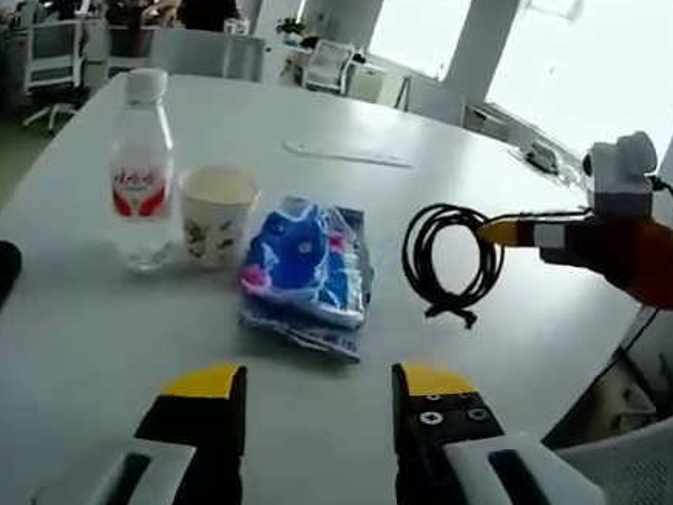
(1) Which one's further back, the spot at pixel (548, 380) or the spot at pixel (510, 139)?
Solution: The spot at pixel (510, 139), by depth.
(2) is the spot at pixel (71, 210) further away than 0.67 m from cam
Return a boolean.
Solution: false
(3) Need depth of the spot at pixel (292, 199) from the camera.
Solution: About 0.391 m.
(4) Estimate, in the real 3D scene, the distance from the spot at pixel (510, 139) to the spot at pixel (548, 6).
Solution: The distance is about 1.405 m.
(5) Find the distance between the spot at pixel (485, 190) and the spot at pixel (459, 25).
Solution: Around 3.277 m, point to point.
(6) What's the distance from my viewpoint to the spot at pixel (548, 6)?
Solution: It's 1.831 m away.
